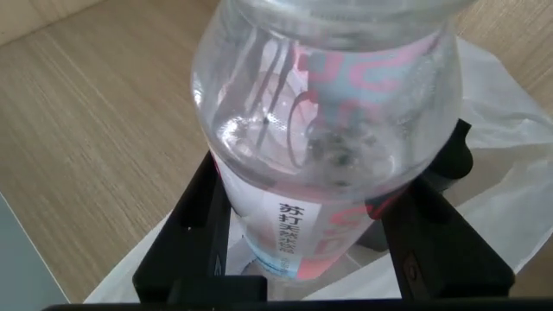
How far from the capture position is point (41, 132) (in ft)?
0.943

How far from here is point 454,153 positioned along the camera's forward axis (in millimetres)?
171

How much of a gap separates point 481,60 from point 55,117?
0.457 meters

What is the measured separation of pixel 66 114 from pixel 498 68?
0.458 meters

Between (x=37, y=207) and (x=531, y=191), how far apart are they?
0.489m

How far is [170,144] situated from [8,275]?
0.164m

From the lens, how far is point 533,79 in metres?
0.273

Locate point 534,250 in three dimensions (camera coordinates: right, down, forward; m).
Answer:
(0.245, 0.090, 0.267)

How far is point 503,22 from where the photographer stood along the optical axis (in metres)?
0.263

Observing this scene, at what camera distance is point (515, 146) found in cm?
31.4

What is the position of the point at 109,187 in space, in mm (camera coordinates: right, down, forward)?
(-159, 30, 264)

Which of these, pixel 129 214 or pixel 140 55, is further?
pixel 140 55

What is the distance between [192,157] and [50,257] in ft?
0.467

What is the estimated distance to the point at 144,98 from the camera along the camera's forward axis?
0.316 metres

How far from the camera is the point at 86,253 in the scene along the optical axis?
23.5 cm

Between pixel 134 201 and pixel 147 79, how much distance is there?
152 mm

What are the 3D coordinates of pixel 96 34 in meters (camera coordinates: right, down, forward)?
(-0.234, -0.157, 0.360)

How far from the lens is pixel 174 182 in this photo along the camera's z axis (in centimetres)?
27.0

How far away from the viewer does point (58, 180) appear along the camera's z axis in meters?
0.264
